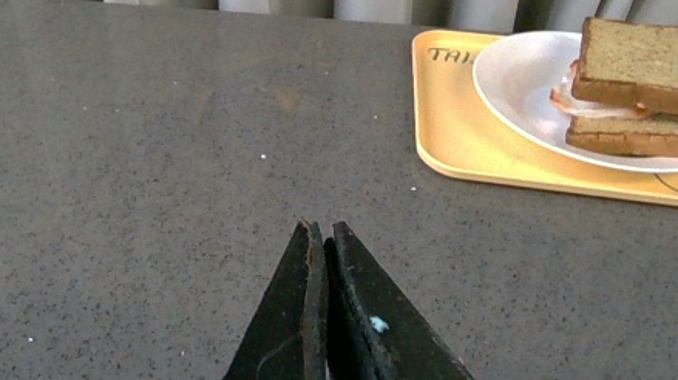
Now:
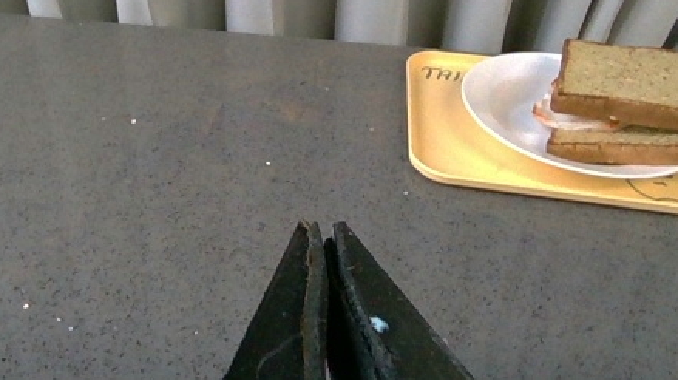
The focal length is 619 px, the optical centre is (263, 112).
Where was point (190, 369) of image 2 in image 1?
out of view
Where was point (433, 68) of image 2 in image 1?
[440, 49]
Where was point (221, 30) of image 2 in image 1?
[213, 8]
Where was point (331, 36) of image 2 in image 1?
[331, 14]
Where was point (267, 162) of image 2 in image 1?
[262, 156]
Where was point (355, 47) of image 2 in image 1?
[357, 26]
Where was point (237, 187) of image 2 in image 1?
[229, 184]
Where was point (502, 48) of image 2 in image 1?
[514, 26]
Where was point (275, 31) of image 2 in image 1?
[271, 9]
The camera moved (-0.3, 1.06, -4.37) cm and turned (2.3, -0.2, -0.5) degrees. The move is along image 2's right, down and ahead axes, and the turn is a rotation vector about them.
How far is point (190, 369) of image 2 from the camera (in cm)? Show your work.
In image 1: out of view, so can't triangulate
Estimated depth ≈ 35.1 cm
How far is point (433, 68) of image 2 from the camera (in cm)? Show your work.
In image 1: (440, 49)
Lens distortion: small
With the camera's turn undone = (440, 49) rotated by (-2.3, 0.2, 0.5) degrees = (442, 76)
Parallax in x = 442 - 433 = 9 px, too small to triangulate
Estimated depth ≈ 66.9 cm
